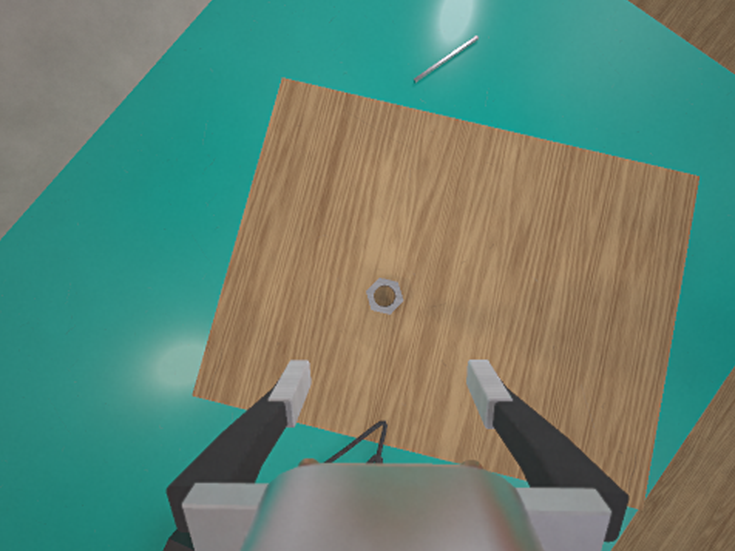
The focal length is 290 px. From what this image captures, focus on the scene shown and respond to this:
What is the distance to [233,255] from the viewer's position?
0.243 metres

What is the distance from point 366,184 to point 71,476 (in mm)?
328

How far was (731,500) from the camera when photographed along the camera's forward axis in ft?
3.547

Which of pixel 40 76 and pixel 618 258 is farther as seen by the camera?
pixel 40 76

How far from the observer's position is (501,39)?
25.6cm

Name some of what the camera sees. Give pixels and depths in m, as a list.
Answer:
- nut [396,292]: 0.224 m

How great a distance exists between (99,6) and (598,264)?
0.645 metres

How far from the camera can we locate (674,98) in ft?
0.814

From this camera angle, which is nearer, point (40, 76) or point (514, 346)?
point (514, 346)

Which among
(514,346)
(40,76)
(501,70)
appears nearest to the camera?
(514,346)

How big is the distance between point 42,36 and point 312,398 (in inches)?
20.94

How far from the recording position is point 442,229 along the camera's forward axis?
0.242 metres

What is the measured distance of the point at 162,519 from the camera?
0.743 ft

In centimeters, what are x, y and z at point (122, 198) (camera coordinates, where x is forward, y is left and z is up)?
(25.0, 20.4, 6.4)

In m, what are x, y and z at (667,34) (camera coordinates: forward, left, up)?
(0.253, -0.263, 0.210)

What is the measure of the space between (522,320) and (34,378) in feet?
1.293

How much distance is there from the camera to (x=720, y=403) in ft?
3.654

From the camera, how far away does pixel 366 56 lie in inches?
10.11
